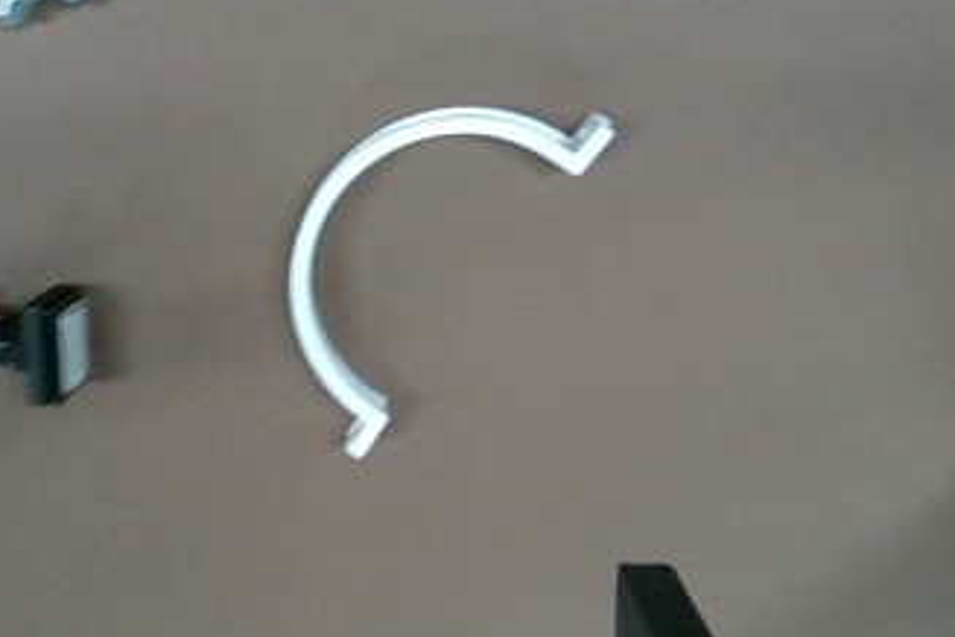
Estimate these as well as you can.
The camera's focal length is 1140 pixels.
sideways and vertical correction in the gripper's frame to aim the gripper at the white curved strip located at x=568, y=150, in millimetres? right 104, up 38
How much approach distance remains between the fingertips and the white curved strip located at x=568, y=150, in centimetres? 35.4
